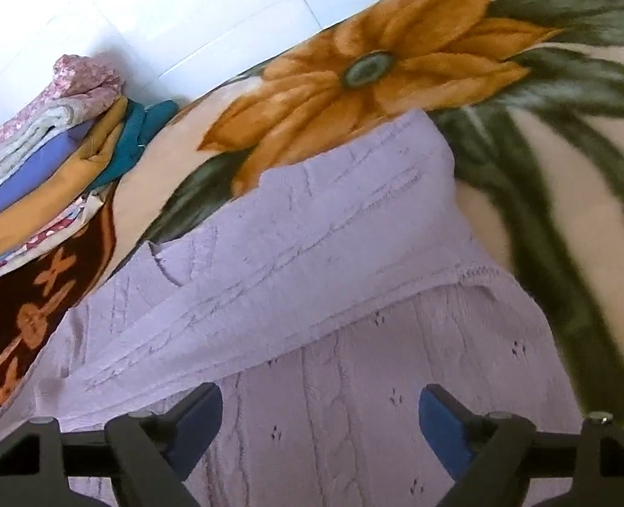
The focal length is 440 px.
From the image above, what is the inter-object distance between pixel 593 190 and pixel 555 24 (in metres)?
0.33

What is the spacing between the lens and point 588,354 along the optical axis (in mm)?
183

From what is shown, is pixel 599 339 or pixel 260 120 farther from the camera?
pixel 260 120

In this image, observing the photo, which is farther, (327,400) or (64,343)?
(64,343)

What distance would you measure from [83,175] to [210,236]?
37.0 centimetres

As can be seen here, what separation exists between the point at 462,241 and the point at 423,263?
0.085ft

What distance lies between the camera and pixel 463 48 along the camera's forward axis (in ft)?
1.57

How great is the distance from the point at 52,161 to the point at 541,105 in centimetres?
69.6

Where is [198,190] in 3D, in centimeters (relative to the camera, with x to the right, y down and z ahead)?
(-15.0, -8.5, 58.2)

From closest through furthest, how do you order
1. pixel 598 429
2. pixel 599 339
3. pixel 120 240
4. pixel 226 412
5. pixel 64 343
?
pixel 598 429 → pixel 599 339 → pixel 226 412 → pixel 64 343 → pixel 120 240

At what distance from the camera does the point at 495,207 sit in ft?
0.86

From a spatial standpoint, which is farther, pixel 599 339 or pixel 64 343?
pixel 64 343

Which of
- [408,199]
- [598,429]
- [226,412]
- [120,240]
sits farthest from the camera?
[120,240]

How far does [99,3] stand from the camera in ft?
2.30

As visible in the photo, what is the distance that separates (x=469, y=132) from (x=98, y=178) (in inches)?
23.44

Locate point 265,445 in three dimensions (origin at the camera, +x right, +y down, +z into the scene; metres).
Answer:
(-0.026, 0.106, 0.234)

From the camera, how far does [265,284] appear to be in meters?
0.32

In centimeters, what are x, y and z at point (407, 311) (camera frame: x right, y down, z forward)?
(5.3, 3.2, 24.4)

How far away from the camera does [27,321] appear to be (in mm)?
586

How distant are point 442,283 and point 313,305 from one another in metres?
0.08

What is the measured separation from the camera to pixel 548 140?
273mm

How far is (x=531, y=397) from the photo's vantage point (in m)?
0.18

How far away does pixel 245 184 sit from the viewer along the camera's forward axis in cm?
52.3
